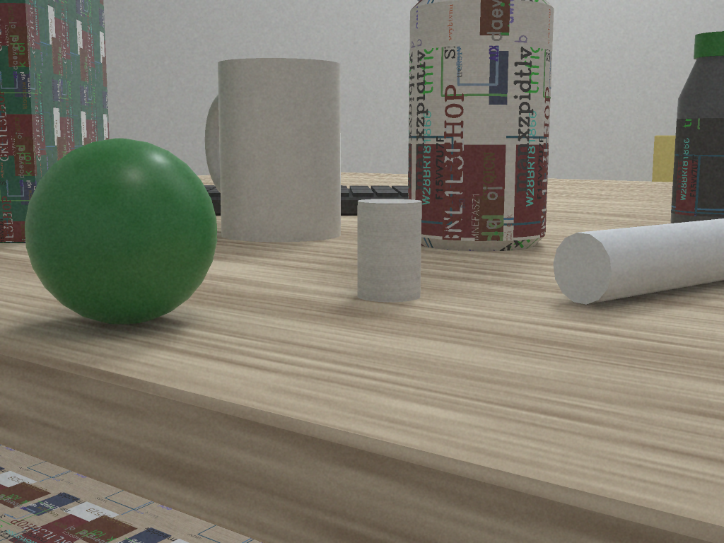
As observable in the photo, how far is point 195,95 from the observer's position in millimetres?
3757

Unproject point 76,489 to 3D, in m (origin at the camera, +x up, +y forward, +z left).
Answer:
(-0.631, 2.428, 0.828)

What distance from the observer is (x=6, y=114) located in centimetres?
45.3

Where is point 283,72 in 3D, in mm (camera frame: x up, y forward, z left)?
(109, 459, 43)

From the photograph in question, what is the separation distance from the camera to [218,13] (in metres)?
3.671

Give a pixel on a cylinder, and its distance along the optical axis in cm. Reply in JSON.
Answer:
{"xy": [389, 249], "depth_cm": 29.4}

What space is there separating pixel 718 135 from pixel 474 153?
14.8 centimetres

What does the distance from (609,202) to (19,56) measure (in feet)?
1.779

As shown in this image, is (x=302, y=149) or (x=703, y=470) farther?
(x=302, y=149)

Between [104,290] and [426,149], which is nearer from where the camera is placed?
[104,290]

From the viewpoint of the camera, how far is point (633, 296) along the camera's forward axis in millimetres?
310

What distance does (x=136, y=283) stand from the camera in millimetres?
237

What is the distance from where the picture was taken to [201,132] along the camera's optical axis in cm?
377.6

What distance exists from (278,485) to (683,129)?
387mm

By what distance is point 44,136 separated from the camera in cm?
47.4

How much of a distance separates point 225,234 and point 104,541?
1856 millimetres

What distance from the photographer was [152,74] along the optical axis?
12.457 ft

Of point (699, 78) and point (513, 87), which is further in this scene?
point (699, 78)
